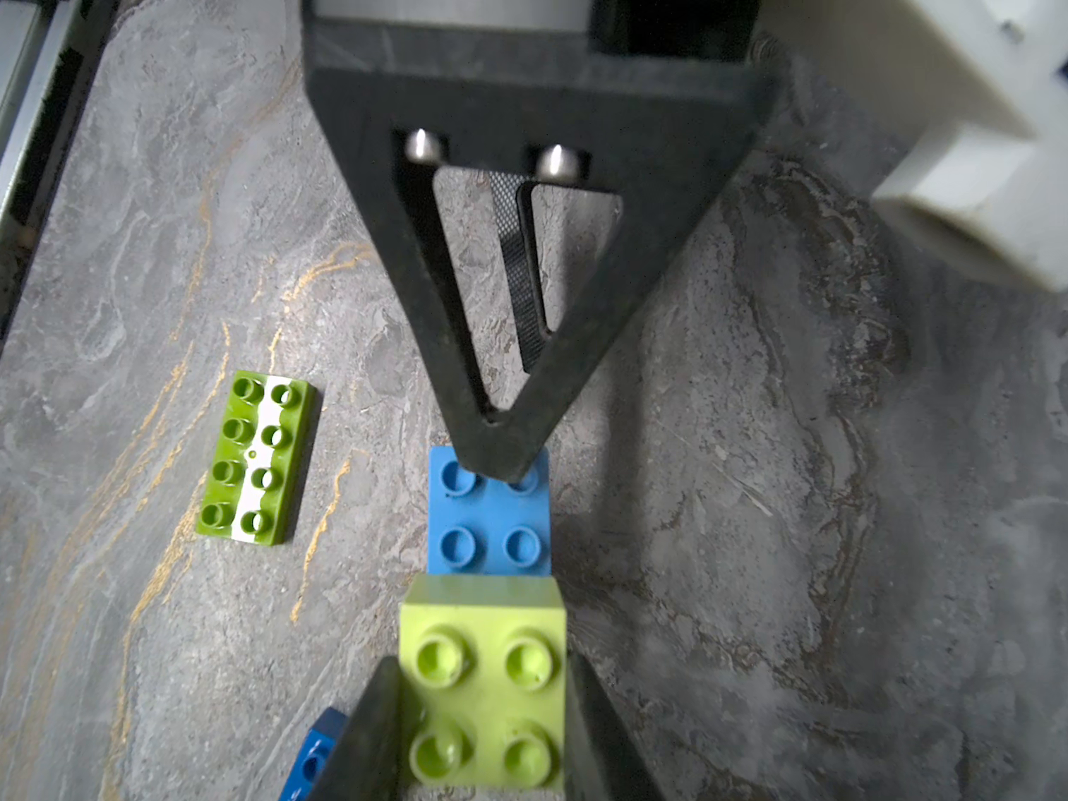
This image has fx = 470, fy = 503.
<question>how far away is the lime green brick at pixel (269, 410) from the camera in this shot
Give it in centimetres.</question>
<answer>19.5 cm</answer>
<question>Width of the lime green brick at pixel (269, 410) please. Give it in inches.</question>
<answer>1.4 in</answer>
